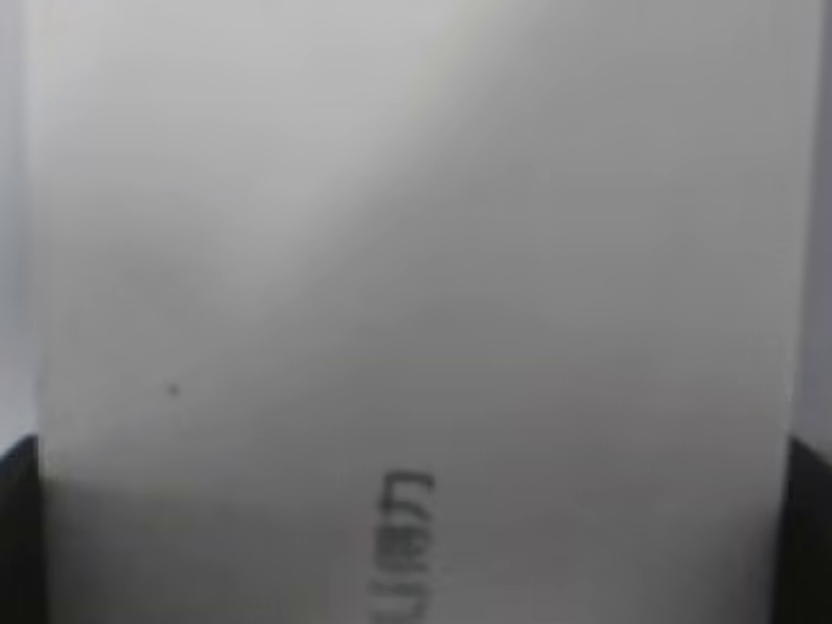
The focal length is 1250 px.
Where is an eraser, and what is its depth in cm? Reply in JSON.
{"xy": [423, 326], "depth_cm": 9.7}
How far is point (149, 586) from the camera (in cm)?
10.2
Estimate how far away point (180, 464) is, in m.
0.100
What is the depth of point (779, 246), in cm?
9.6
